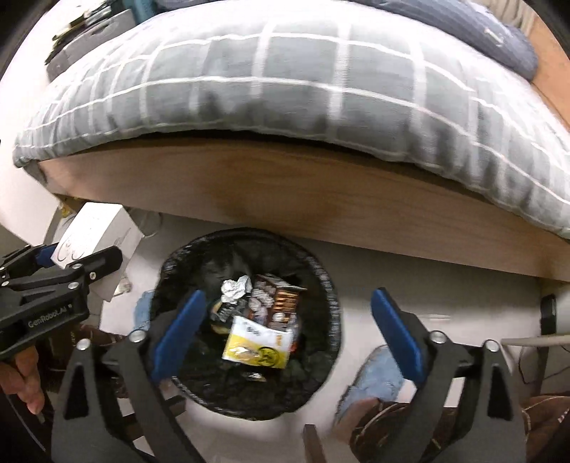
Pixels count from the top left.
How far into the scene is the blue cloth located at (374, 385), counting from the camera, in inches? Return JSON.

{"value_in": 14.8}

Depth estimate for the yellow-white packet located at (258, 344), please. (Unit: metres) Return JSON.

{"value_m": 0.359}

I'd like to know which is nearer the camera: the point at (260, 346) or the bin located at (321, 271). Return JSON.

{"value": "bin located at (321, 271)"}

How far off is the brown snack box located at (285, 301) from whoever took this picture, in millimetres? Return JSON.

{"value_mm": 377}

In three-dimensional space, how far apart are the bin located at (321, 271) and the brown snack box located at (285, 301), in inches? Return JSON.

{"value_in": 4.6}

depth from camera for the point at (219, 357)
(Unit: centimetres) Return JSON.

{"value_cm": 34.8}

